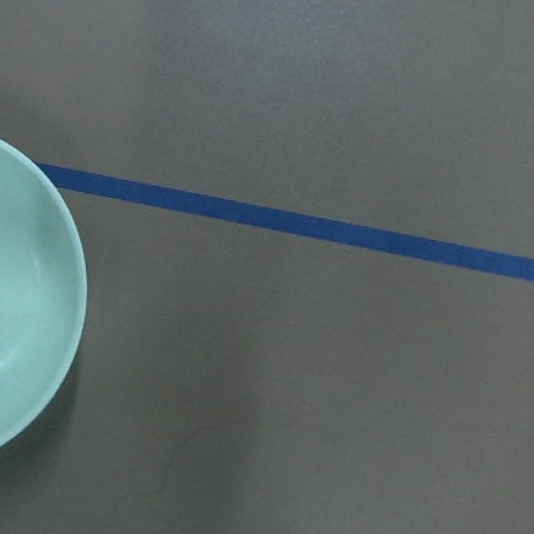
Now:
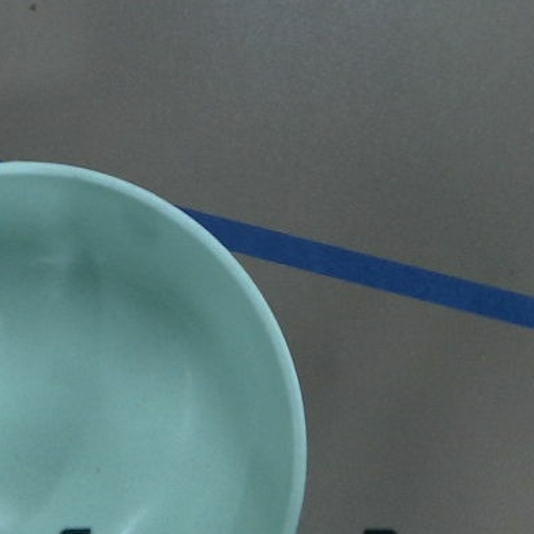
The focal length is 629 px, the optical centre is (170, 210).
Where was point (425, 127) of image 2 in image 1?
[204, 100]
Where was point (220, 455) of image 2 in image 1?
[58, 315]
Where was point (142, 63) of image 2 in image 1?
[15, 70]
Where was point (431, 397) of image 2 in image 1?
[217, 283]
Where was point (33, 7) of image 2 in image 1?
out of view
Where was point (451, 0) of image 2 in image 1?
[217, 17]
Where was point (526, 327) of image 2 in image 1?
[280, 231]
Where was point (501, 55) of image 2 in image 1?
[253, 50]
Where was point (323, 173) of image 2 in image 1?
[137, 135]
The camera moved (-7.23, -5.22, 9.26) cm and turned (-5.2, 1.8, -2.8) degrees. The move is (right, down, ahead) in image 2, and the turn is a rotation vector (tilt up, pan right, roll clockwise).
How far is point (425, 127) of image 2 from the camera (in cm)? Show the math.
Same point in image 1: (204, 100)
Lens distortion: small
Corrected for the turn = (204, 100) rotated by (5.2, -1.8, 2.8) degrees = (192, 42)
Shift in x = 192 - 425 = -233 px
Pixels from centre = 192 - 170 = 22 px
Depth = (focal length · move right - pixels from centre · move ahead) / shift = (629 · (-7.23) - 22 · 9.26) / (-233) = (-4547.67 - 203.72) / (-233) = -4751.39 / (-233) = 20.4 cm
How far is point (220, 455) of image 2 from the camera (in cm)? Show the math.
Same point in image 1: (58, 315)
Lens distortion: small
Corrected for the turn = (58, 315) rotated by (5.2, -1.8, 2.8) degrees = (35, 251)
Shift in y = 251 - 455 = -204 px
Pixels from centre = 251 - 210 = 41 px
Depth = (focal length · move down - pixels from centre · move ahead) / shift = (629 · (-5.22) - 41 · 9.26) / (-204) = (-3283.38 - 379.66) / (-204) = -3663.04 / (-204) = 18.0 cm
